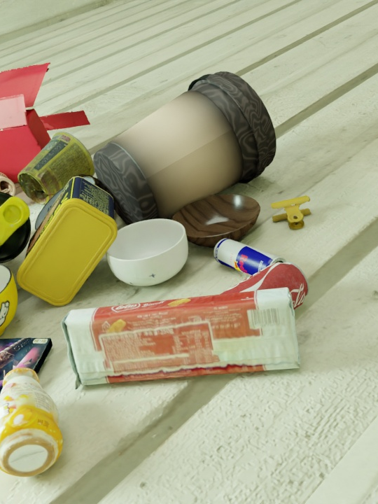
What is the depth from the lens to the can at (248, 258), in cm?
76.3
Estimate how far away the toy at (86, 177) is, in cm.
103.7
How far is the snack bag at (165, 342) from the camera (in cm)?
62.4
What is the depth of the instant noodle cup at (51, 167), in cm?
111.4
